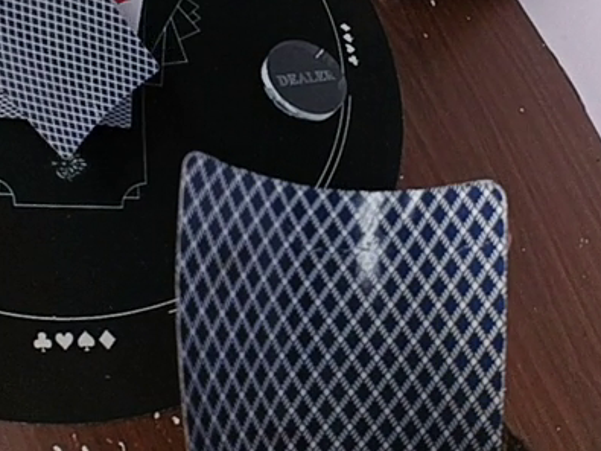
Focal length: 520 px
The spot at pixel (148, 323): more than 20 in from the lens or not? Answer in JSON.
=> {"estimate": false}
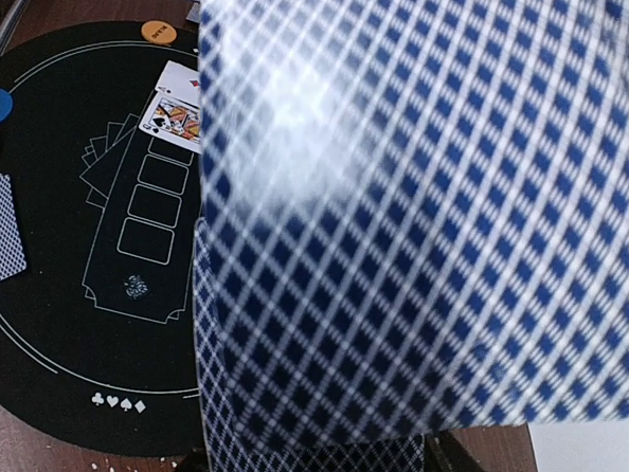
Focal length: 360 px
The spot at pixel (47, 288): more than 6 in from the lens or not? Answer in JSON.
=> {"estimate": true}
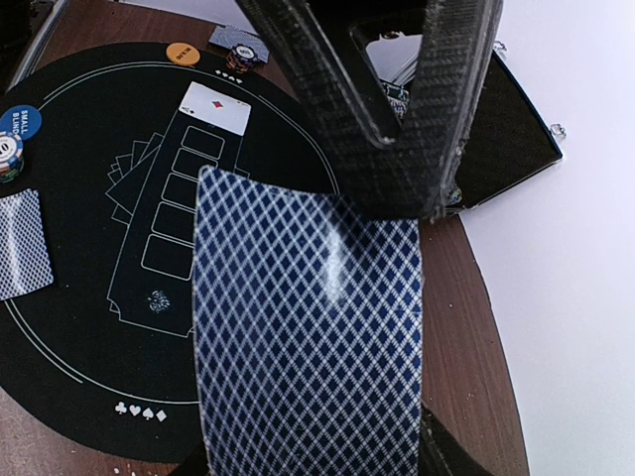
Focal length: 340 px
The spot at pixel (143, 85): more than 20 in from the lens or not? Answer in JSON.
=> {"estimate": false}
